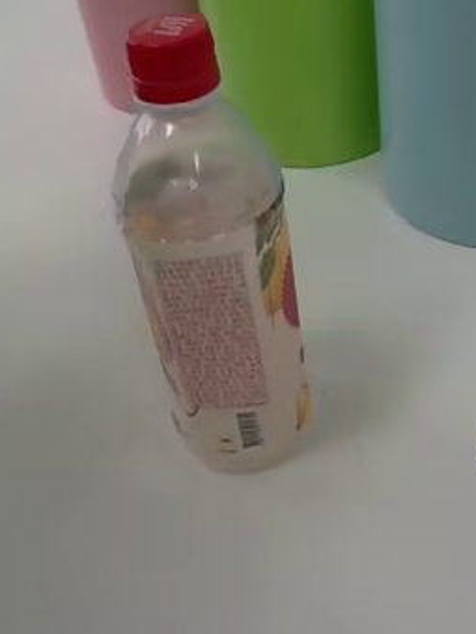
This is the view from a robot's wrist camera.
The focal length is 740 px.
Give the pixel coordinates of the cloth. no cloth in this image
Distance of pixel (x=327, y=81) relative to pixel (x=316, y=94) in mm? No need to be exact. 12
Depth estimate for pixel (x=99, y=480), please. [mm] No need to be exact. 363
